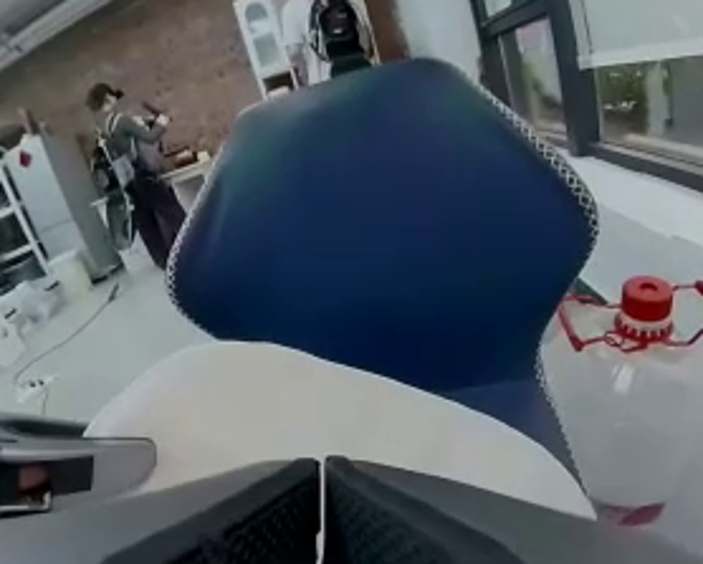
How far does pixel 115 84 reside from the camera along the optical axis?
2.960 meters

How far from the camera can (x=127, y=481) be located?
18.4 centimetres

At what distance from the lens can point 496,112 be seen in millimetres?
361

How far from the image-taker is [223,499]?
3.12 inches

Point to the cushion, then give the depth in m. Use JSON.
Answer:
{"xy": [264, 388], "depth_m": 0.235}

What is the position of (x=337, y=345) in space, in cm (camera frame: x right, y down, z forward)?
(-1.7, 7.8, 46.8)

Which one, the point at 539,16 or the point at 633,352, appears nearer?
the point at 633,352

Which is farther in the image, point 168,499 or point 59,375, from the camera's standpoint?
point 59,375

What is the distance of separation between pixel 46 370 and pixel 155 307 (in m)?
0.797

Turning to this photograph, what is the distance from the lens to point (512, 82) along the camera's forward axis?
212.1cm

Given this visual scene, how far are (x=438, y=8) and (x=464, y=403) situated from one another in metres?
2.450

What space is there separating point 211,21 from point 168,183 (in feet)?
4.928

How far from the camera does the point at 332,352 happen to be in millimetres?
473

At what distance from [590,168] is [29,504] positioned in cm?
170.7

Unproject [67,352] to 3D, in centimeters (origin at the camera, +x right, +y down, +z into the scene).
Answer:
(-178.2, 46.3, 202.9)

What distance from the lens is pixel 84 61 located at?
2829 mm

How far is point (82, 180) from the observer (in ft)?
10.216

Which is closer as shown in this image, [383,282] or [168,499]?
[168,499]
